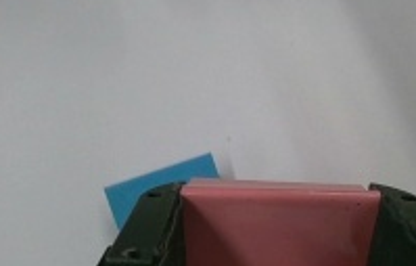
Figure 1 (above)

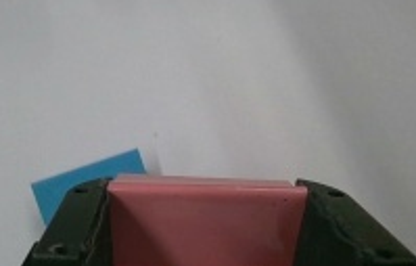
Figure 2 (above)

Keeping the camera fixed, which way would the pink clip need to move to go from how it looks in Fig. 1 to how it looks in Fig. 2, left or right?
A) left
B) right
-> A
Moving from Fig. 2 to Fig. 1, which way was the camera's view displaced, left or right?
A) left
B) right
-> A
